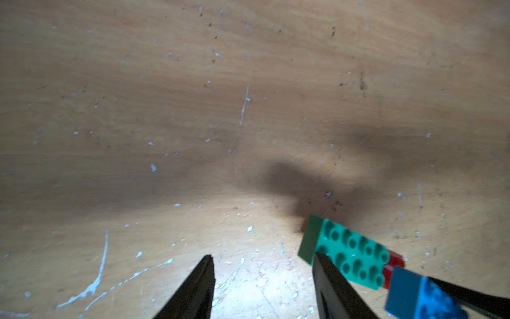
Tell me how far the end effector's fingertips are from the green brick.
A. 4.4 centimetres
B. 6.2 centimetres
C. 8.6 centimetres
Answer: C. 8.6 centimetres
